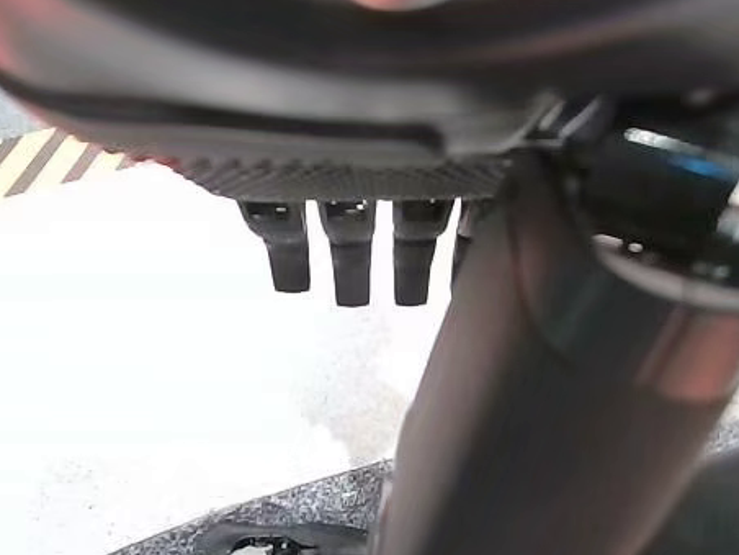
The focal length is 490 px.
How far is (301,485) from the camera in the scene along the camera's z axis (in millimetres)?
526

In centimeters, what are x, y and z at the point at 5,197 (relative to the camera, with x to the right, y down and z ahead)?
(-45.4, -9.7, 64.4)

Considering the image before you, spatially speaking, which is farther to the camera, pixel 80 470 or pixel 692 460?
pixel 80 470

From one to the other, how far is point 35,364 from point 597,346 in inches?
25.44

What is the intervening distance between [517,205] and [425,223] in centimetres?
6.8

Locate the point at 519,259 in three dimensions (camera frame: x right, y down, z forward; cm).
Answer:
(2.0, -0.2, 6.7)

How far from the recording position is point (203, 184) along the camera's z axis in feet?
0.262

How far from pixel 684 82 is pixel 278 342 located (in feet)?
1.851

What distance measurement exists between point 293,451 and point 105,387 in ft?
0.729

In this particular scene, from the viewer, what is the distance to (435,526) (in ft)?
0.290

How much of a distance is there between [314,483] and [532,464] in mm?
503

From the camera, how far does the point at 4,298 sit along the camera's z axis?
58.6 cm

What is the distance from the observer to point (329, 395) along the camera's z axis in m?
0.567

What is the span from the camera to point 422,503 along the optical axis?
0.091 m

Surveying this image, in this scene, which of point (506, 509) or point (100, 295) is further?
point (100, 295)

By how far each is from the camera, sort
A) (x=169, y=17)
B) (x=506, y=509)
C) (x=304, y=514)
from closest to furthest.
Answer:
(x=169, y=17), (x=506, y=509), (x=304, y=514)

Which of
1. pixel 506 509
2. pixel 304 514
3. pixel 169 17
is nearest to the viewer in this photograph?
pixel 169 17

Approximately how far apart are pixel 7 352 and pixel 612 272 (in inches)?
26.38

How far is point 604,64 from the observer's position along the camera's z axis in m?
0.052

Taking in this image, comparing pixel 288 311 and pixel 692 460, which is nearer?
pixel 692 460

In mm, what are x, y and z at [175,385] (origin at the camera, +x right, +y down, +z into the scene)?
(-221, 125, 561)

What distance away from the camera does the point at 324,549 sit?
47.6 centimetres

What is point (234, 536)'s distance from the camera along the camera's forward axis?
49.2cm
